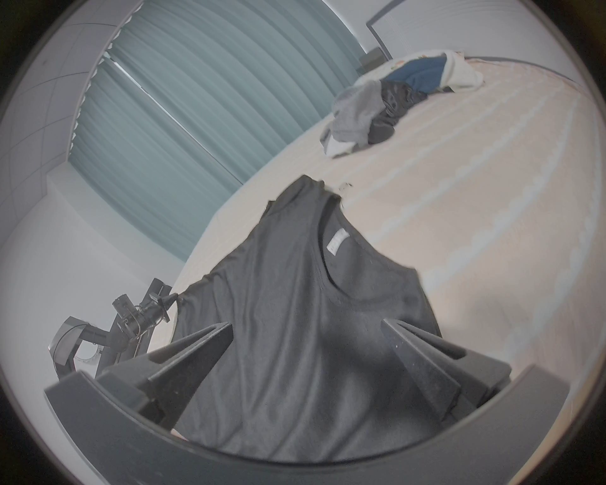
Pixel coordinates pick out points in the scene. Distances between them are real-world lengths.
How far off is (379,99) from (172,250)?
2757 millimetres

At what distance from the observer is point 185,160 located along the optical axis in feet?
4.287

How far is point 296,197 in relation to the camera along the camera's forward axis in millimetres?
341

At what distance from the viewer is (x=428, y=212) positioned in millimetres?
144

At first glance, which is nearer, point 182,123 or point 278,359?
point 278,359

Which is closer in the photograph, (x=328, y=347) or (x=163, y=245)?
(x=328, y=347)

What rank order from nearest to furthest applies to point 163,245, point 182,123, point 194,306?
point 194,306, point 182,123, point 163,245

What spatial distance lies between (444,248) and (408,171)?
132 millimetres

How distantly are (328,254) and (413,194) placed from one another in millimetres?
127

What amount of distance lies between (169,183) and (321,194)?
194.9cm

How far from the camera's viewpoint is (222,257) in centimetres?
46.1

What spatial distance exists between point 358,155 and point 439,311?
12.66 inches

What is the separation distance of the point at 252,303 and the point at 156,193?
2.119 meters

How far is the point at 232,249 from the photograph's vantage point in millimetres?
412

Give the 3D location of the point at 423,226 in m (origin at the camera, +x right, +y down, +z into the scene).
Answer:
(0.120, -0.016, 0.140)

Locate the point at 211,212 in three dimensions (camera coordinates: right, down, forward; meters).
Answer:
(-1.051, -0.343, 1.712)

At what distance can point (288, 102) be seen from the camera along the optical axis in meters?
1.136

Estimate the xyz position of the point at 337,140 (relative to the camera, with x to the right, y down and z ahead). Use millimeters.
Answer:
(77, -227, 323)

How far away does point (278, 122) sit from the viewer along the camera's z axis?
123.9cm

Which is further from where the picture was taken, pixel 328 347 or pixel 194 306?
pixel 194 306

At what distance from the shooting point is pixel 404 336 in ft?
0.216

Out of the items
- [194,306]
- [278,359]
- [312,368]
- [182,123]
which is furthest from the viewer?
[182,123]

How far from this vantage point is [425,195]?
15.6 cm
